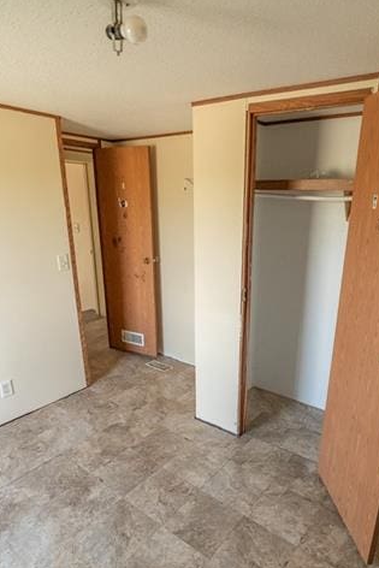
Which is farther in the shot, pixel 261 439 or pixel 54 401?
pixel 54 401

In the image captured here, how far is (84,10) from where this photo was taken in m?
1.16

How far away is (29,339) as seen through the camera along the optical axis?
2664 mm

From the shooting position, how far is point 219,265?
2.18m

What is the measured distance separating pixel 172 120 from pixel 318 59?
1.44 m

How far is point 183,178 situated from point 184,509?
103 inches

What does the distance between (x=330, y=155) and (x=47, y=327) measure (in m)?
2.46

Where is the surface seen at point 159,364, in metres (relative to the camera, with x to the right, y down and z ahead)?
(-0.29, 0.87, 3.48)

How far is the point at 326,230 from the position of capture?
7.79ft

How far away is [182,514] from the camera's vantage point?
65.9 inches

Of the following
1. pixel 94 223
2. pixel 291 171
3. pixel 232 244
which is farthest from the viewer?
pixel 94 223

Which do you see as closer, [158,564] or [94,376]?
[158,564]

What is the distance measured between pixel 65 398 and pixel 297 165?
2.63 meters

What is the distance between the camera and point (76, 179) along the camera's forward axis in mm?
4738

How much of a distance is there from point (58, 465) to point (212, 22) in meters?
2.38

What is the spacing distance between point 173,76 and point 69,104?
36.5 inches

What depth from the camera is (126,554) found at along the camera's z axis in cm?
148

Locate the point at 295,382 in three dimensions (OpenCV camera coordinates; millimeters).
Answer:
(913, 851, 2676)

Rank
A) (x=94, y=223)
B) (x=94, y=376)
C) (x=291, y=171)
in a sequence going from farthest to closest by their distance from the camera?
(x=94, y=223)
(x=94, y=376)
(x=291, y=171)

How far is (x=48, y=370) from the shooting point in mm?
2786

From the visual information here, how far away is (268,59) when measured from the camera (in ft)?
4.82

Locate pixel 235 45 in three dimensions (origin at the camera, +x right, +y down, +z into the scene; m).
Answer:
(0.18, -0.87, 1.35)
